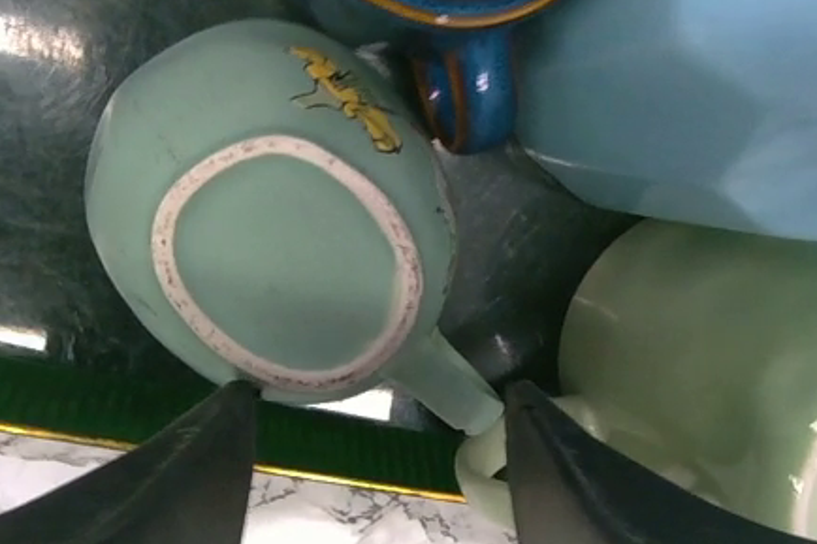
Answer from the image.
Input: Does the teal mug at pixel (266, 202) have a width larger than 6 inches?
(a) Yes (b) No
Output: b
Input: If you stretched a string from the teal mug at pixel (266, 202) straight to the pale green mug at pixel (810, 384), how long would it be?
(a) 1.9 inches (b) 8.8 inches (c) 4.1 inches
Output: c
